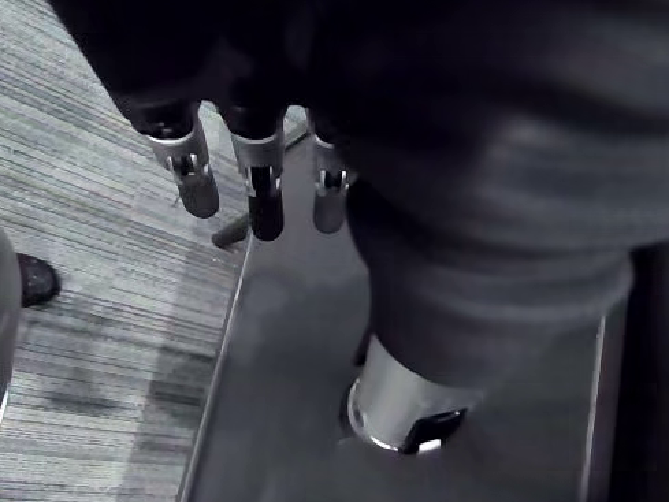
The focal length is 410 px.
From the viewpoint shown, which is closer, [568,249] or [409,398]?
[568,249]

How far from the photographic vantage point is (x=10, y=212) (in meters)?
0.479

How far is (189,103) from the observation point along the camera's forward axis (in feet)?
0.305

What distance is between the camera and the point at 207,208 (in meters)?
0.152

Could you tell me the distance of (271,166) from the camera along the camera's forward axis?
0.144m

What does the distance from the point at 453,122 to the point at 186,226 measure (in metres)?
0.567

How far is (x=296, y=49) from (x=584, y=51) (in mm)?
37

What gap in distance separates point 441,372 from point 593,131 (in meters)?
0.071

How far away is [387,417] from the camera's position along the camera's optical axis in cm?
12.8

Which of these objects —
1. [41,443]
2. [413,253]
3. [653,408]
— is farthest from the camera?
[41,443]

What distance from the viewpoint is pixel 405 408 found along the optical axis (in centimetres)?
12.3

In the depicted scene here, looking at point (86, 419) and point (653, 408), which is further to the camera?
point (86, 419)

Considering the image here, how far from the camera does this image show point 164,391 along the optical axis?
54.3 centimetres

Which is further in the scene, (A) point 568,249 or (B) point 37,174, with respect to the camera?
(B) point 37,174

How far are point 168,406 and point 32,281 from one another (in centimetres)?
23.0

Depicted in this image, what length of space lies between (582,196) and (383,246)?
0.118 feet

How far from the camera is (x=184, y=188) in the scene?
0.450 feet

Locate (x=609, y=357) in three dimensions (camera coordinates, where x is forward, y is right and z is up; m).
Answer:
(0.133, 0.086, -0.034)

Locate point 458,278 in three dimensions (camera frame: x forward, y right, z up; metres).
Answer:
(0.084, 0.025, -0.006)

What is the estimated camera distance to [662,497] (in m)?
0.110

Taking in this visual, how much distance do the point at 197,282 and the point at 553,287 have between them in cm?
55.3

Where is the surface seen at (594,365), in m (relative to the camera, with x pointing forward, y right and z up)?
(0.136, 0.083, -0.037)

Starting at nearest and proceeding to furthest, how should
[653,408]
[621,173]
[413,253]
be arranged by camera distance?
[621,173]
[413,253]
[653,408]
